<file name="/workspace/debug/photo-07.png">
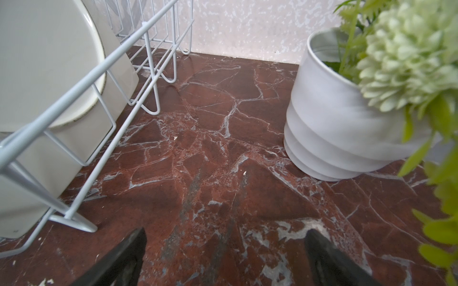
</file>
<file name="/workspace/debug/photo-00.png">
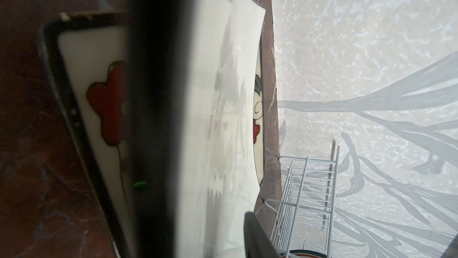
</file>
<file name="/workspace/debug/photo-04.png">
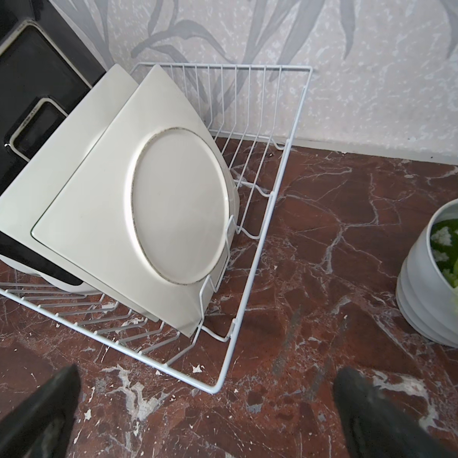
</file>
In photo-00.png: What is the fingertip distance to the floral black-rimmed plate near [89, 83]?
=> 8.3 cm
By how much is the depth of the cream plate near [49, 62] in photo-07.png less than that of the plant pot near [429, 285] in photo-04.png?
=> 10.4 cm
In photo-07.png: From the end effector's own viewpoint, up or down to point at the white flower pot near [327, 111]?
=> up
